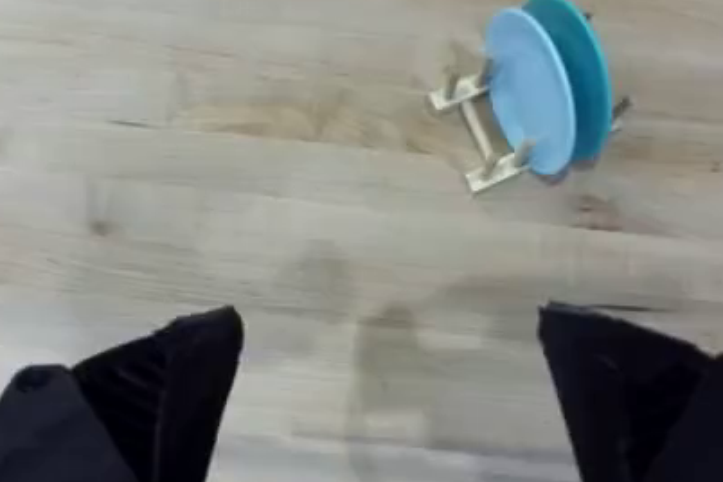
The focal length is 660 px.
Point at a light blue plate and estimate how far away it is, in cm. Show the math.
Location: (531, 96)
Edges: (513, 7), (547, 175)
Size in pixels = √((547 - 513)² + (175 - 7)²) = 171 px
Physical size ≈ 11.3 cm
Depth = focal length · physical size / size in pixels = 660 · 11.3 / 171 = 43.6 cm
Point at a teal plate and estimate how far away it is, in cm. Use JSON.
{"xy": [551, 9], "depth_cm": 41.0}
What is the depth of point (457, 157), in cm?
51.0
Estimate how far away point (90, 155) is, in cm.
51.4
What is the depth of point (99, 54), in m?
0.520
